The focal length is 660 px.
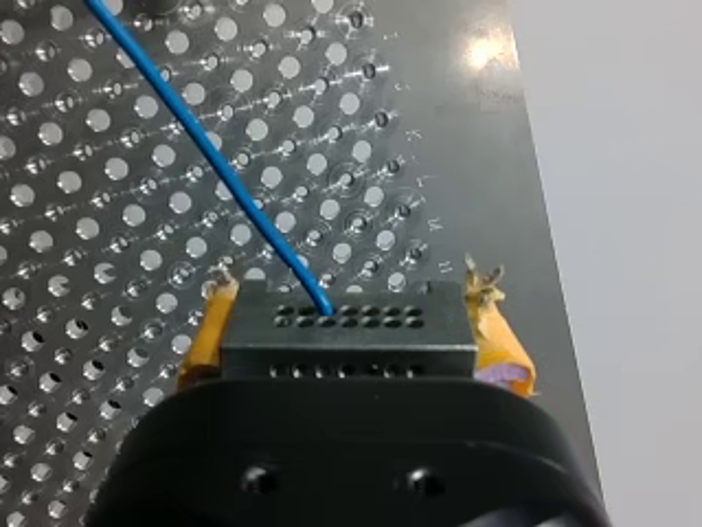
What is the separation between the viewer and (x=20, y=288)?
29.4 centimetres

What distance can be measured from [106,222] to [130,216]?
0.011m

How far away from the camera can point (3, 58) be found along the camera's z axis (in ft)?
0.923

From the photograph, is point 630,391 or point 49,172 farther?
point 630,391

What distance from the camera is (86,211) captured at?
0.298m

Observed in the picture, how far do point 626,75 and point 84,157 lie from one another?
26.0 centimetres

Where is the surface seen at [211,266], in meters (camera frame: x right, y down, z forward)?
(-0.066, 0.002, 0.312)

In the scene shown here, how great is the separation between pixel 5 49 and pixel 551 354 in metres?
0.291

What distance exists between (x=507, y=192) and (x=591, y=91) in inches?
2.61

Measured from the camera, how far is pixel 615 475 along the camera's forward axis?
1.234 ft

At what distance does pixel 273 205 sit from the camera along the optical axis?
31.1 centimetres

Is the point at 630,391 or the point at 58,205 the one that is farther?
the point at 630,391

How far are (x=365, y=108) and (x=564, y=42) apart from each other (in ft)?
0.341

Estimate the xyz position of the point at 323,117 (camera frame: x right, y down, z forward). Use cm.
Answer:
(-1.3, -6.6, 30.3)

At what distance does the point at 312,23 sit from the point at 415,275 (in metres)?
0.125

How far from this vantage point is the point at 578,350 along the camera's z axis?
13.96 inches

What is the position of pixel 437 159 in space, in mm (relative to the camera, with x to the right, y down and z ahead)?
(41, -49, 312)

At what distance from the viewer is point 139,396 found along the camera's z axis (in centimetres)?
31.9

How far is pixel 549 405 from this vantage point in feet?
1.138

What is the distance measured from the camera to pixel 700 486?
1.276ft
